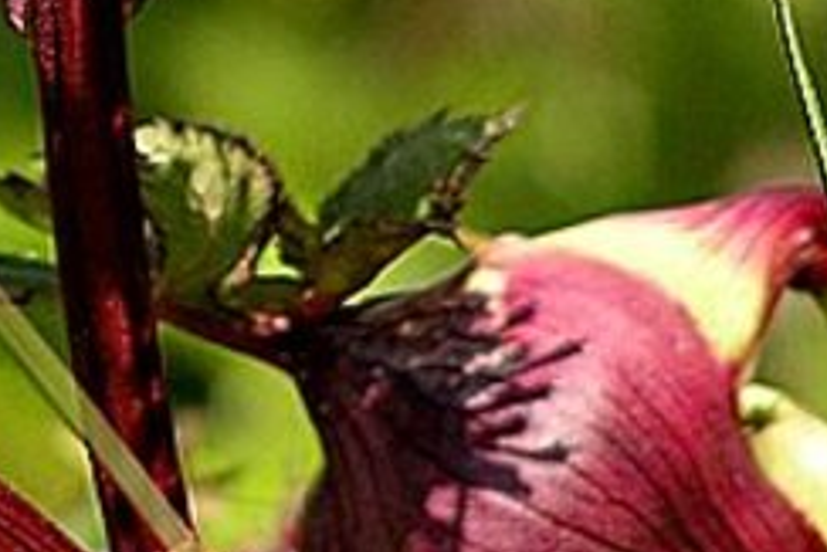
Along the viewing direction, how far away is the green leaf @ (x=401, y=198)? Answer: 468 mm
